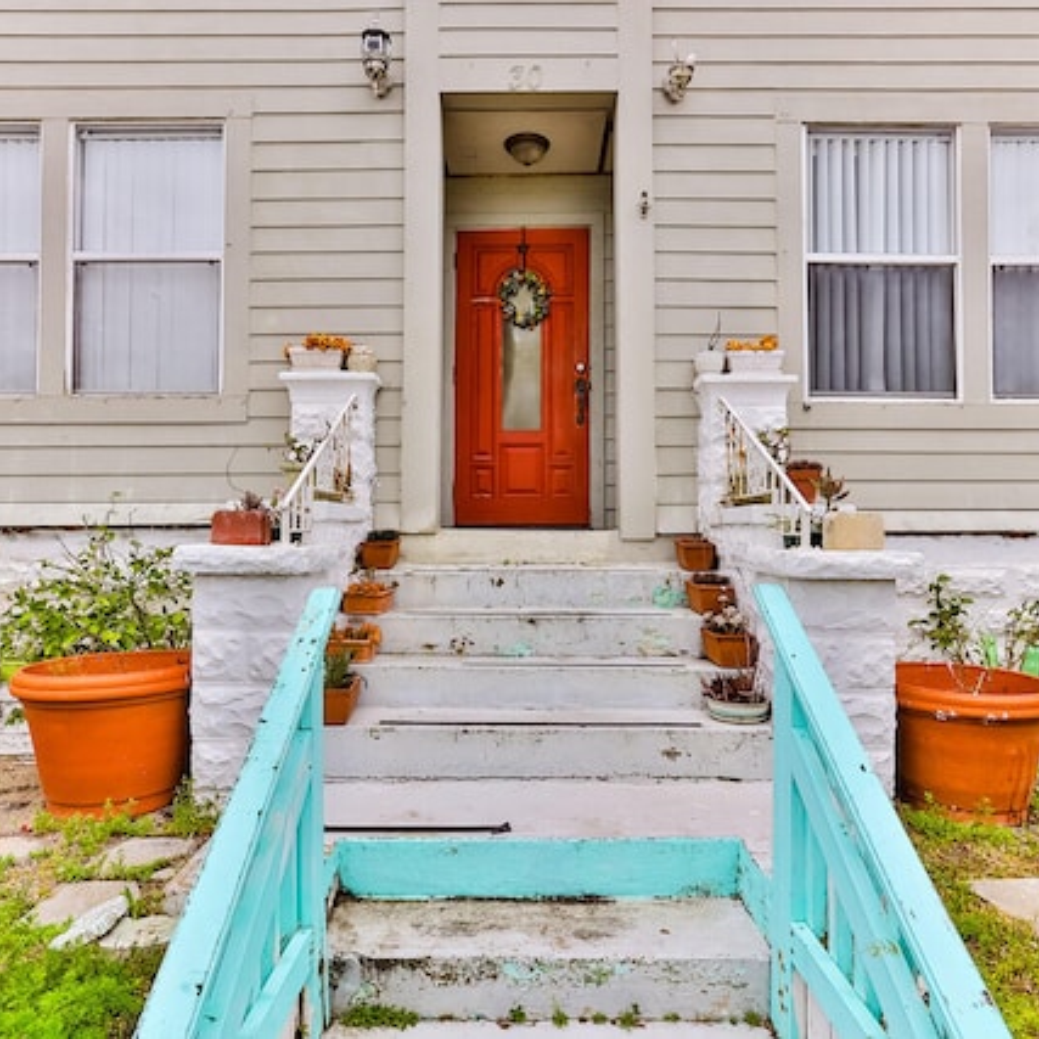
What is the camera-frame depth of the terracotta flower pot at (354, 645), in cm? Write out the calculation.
Edge pixels: (328, 642), (381, 642)
True size across the view ≈ 22.7 cm
Apparent size = 381 - 328 = 53 px
Focal length ≈ 900 px
Depth = focal length · true size / apparent size = 900 · 22.7 / 53 = 385.5 cm
